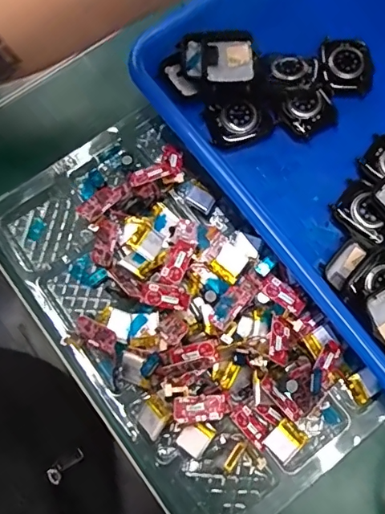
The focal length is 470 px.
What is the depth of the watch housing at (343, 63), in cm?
33.1
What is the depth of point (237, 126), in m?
0.31
